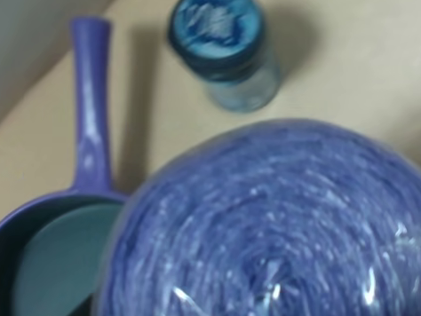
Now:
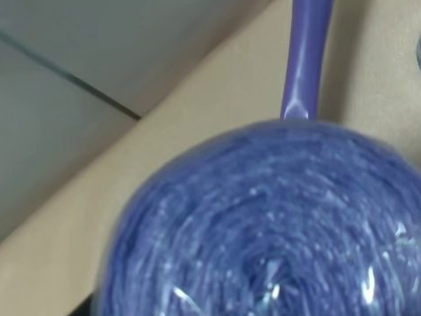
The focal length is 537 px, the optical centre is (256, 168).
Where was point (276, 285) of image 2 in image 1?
moved
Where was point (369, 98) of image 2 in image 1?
[170, 124]
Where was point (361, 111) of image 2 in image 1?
[164, 136]
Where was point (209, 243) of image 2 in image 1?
moved
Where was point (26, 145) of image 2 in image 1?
out of view
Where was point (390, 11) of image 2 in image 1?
hidden
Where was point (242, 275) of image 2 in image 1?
moved
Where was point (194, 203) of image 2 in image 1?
moved
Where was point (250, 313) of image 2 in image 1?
moved
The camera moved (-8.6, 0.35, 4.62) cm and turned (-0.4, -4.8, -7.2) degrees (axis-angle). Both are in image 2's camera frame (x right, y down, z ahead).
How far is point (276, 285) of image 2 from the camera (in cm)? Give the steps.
Match in image 1: it moved, so can't triangulate
Depth by eye ≈ 7.4 cm
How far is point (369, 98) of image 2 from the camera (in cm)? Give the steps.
Match in image 1: (170, 124)
Lens distortion: small
With the camera's turn undone = (170, 124) rotated by (0.4, 4.8, 7.2) degrees = (222, 113)
Parallax in x = 222 - 369 = -147 px
Pixels from centre = 222 - 256 = -34 px
Depth = (focal length * move right - pixels from centre * move ahead) / parallax = (537 * (-8.6) - (-34) * 4.62) / (-147) = (-4618.2 - (-157.08)) / (-147) = -4461.12 / (-147) = 30.3 cm
